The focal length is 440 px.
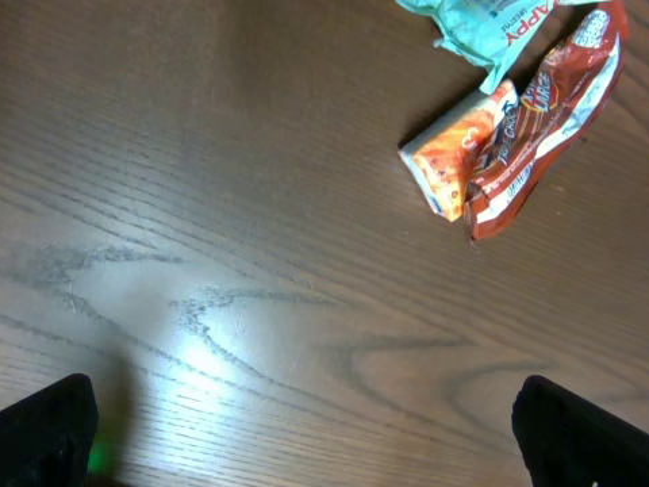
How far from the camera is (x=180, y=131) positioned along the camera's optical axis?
0.254m

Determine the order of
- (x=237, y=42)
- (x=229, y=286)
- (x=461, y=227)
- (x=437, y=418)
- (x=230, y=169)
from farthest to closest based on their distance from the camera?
(x=437, y=418), (x=461, y=227), (x=229, y=286), (x=230, y=169), (x=237, y=42)

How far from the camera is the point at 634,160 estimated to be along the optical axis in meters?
0.321

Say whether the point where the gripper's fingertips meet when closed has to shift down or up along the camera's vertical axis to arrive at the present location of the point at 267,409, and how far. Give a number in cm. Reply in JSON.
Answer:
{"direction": "down", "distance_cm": 8.9}

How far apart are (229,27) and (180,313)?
17.8cm

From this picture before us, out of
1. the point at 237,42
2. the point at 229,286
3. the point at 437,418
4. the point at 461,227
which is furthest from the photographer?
the point at 437,418

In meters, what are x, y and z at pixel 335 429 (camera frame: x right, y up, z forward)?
(0.008, -0.145, 0.342)

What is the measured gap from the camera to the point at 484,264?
0.322m

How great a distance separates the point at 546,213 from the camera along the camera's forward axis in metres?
0.320

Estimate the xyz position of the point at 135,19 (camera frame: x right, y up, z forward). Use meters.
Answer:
(-0.103, 0.122, 0.232)

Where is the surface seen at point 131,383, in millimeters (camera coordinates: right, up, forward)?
(-133, -97, 296)

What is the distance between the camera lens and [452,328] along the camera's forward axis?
13.14 inches

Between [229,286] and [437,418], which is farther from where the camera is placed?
[437,418]

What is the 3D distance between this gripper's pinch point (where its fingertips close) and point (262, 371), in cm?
22.9

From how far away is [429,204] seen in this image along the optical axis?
0.299 meters

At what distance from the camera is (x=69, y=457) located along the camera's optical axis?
0.084 m

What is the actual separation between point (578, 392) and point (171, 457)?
1.101 feet

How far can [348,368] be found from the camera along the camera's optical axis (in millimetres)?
327

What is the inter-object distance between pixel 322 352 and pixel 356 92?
179 mm

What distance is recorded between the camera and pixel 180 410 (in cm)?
31.0

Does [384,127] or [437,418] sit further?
[437,418]

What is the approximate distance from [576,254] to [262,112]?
252 millimetres

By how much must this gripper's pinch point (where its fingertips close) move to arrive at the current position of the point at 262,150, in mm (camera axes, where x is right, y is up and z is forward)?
(-32, 90, 172)

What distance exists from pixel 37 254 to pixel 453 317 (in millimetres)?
285

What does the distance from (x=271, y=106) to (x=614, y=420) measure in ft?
0.758

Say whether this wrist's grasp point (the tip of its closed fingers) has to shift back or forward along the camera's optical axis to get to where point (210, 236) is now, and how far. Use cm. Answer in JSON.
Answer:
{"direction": "forward", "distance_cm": 18.1}

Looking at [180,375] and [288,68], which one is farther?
[180,375]
